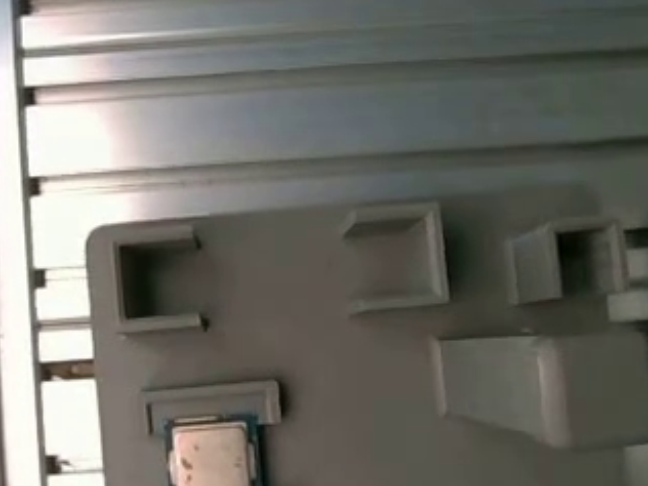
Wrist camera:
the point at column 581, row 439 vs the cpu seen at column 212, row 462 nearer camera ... point at column 581, row 439
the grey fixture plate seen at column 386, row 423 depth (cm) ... 34
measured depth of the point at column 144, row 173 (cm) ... 35
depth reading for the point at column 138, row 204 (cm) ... 35
